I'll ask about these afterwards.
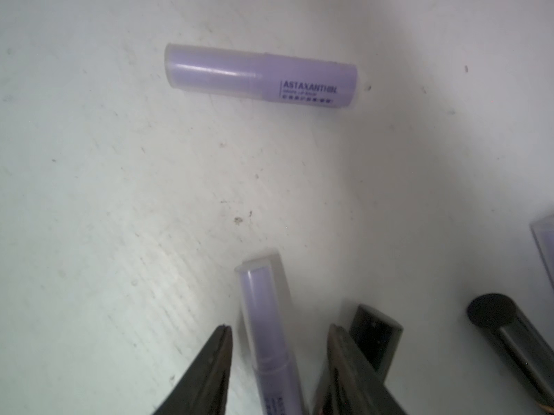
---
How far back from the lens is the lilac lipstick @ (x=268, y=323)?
about 4 inches
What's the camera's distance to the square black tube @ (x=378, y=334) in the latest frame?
about 4 inches
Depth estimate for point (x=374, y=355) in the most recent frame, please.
about 4 inches
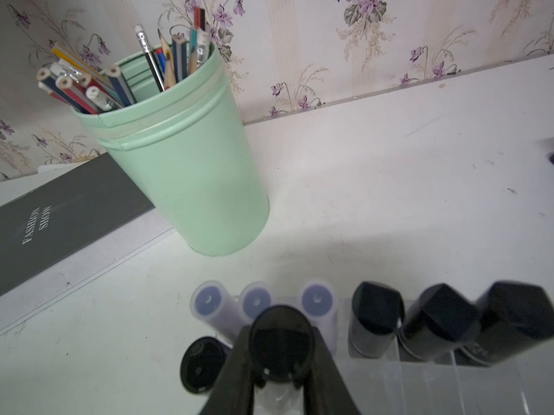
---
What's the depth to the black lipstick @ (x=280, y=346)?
about 3 inches
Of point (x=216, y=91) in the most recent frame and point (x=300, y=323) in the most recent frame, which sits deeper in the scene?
point (x=216, y=91) in the most recent frame
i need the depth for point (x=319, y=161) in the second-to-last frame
about 4 inches
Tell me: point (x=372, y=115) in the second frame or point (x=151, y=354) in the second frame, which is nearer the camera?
point (x=151, y=354) in the second frame
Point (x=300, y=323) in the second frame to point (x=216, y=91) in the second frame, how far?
about 5 inches
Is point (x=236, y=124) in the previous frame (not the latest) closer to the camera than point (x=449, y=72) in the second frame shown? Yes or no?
yes
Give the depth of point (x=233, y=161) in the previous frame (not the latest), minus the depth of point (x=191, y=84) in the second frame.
-1 inch
